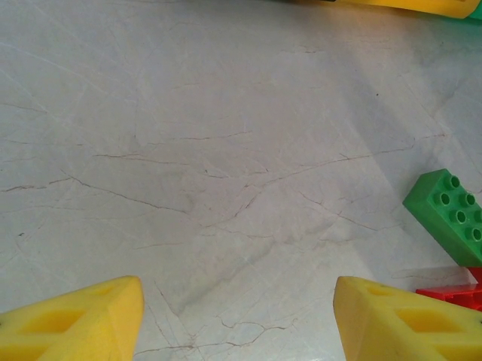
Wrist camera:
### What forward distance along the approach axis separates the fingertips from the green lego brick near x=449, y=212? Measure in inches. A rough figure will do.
4 inches

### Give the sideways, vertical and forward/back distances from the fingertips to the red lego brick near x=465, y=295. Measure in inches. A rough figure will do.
right 6 inches; down 3 inches; forward 2 inches

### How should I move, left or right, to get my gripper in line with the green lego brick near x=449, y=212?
right

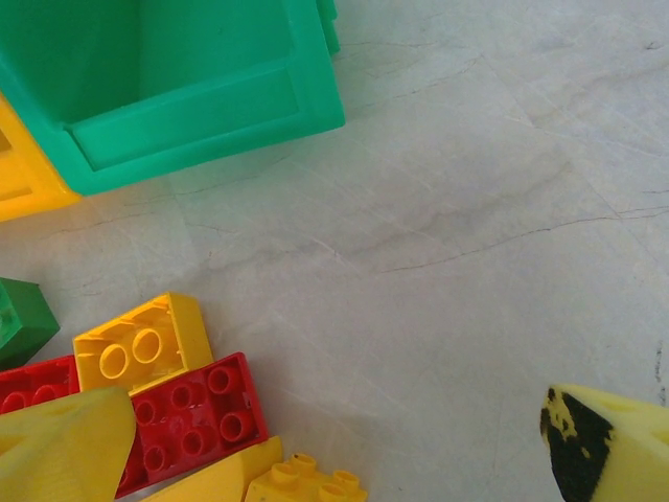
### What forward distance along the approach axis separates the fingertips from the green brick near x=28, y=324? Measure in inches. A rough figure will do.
3 inches

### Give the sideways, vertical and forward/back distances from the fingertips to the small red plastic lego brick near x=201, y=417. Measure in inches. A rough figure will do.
left 2 inches; down 2 inches; forward 1 inch

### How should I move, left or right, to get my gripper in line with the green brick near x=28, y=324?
left

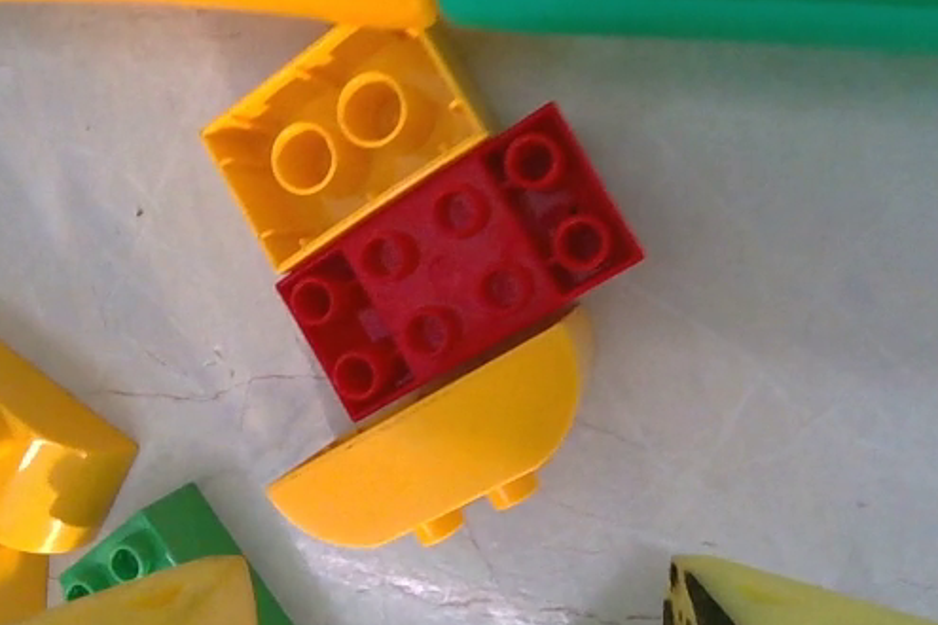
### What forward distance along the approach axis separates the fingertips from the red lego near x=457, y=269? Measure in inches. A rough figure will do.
2 inches

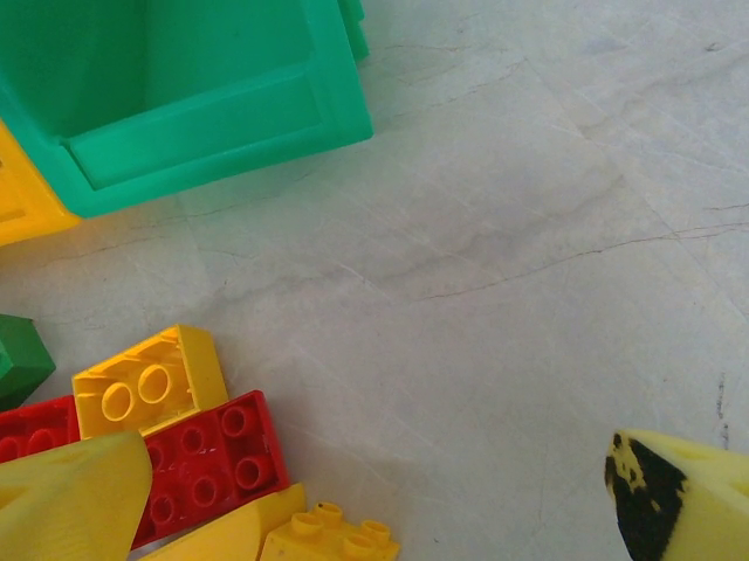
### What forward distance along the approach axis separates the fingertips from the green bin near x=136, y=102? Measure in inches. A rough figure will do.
6 inches

